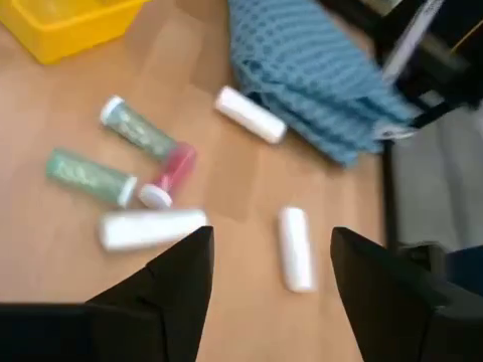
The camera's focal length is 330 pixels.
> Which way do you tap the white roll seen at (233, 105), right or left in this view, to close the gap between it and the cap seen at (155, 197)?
left
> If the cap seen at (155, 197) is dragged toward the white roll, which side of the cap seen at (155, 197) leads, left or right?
right
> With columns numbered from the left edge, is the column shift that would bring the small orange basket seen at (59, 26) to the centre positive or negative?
positive
